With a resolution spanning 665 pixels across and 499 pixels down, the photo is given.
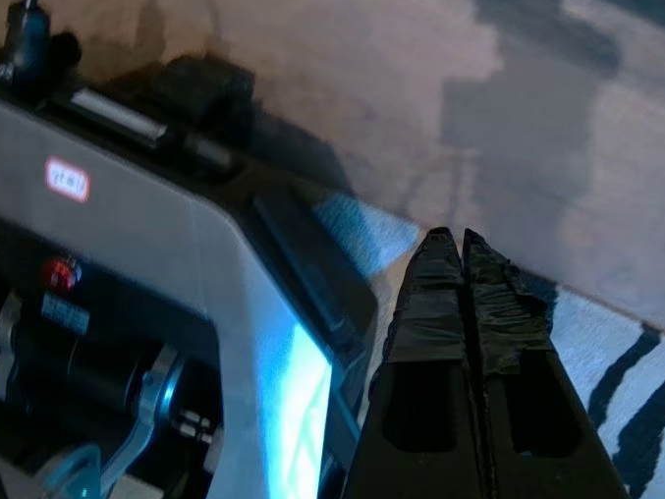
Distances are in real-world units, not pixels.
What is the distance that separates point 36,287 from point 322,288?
228 millimetres

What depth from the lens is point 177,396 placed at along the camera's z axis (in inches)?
22.05

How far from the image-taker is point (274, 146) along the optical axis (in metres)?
0.68

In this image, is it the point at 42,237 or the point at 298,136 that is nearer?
the point at 42,237

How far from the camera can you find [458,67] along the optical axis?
58.1 cm

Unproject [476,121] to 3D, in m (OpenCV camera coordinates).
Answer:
(0.137, -0.121, 0.597)

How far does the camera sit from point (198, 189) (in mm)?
438

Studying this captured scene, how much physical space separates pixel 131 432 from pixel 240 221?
0.26m

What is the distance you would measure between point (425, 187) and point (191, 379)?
0.959 ft

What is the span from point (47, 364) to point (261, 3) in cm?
39.0

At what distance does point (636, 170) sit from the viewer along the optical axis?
1.858 ft

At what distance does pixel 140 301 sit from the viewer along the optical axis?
1.612 ft

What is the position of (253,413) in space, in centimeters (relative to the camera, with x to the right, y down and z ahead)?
(-6.1, 12.8, 49.7)

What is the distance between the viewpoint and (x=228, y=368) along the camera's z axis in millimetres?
491

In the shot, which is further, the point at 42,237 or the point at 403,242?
the point at 403,242

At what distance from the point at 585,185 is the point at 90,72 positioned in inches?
21.03

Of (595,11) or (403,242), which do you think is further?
(403,242)

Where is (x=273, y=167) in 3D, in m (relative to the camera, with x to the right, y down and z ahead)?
(-0.061, -0.086, 0.692)

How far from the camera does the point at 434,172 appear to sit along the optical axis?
0.63 metres

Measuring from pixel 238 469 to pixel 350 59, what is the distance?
15.12 inches

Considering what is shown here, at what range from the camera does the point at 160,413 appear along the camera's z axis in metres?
0.56
